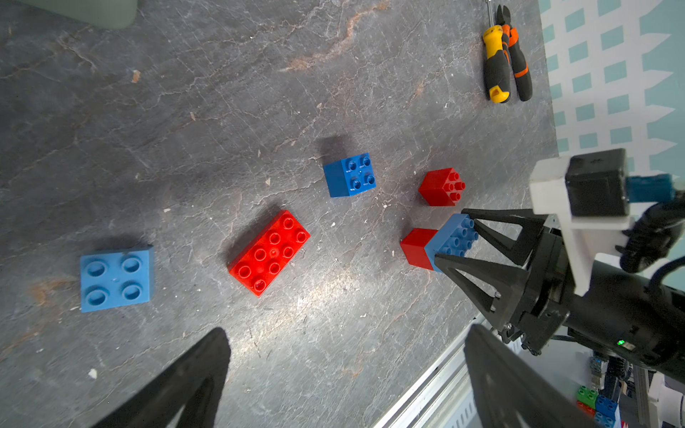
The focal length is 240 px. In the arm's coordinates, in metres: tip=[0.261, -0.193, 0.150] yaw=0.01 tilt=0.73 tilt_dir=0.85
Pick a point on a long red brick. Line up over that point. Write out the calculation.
Long red brick: at (268, 252)
Going straight down, the gripper lands at: (270, 280)
Gap right in the picture ≈ -0.002 m
Gap up in the picture ≈ 0.022 m
Picture right, in the arm's axes = (cos(yaw), sin(yaw)) = (cos(0.01), sin(0.01)) = (1.000, 0.010)
Picture up, in the arm's axes = (-sin(yaw), cos(yaw)) = (-0.010, 1.000)
Move = gap right × picture right + gap up × picture up = -0.002 × (1.000, 0.010) + 0.022 × (-0.010, 1.000) = (-0.002, 0.022) m
New position = tip + move = (0.261, -0.193) + (-0.002, 0.022) = (0.259, -0.171) m
Distance to move = √((-0.002)² + 0.022²) = 0.022 m
Already lined up (within 0.02 m)? 0.022 ≥ 0.02, so no
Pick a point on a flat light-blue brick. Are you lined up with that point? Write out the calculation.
Flat light-blue brick: at (117, 277)
Going straight down, the gripper lands at: (270, 280)
Gap right in the picture ≈ -0.095 m
Gap up in the picture ≈ 0.013 m
Picture right, in the arm's axes = (cos(yaw), sin(yaw)) = (cos(0.01), sin(0.01)) = (1.000, 0.010)
Picture up, in the arm's axes = (-sin(yaw), cos(yaw)) = (-0.010, 1.000)
Move = gap right × picture right + gap up × picture up = -0.095 × (1.000, 0.010) + 0.013 × (-0.010, 1.000) = (-0.095, 0.012) m
New position = tip + move = (0.261, -0.193) + (-0.095, 0.012) = (0.166, -0.181) m
Distance to move = √((-0.095)² + 0.012²) = 0.096 m
Lined up (within 0.02 m)? 0.096 ≥ 0.02, so no
